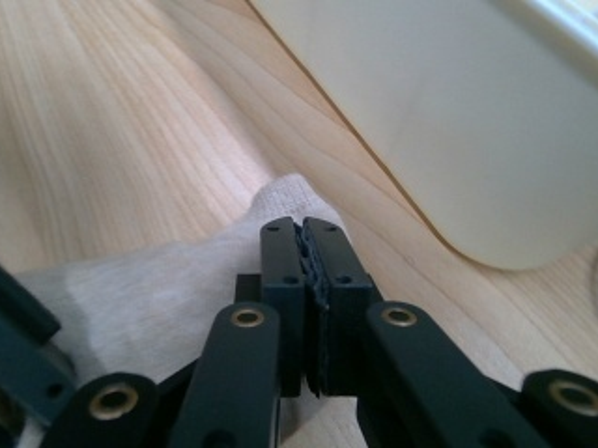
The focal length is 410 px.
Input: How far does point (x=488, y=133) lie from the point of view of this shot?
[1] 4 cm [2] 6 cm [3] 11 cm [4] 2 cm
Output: 3
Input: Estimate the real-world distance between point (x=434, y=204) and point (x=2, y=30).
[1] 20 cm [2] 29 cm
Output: 1
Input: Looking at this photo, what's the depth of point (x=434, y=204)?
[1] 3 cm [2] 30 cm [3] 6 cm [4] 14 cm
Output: 4
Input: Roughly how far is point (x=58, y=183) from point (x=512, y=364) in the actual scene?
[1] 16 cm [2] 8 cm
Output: 1
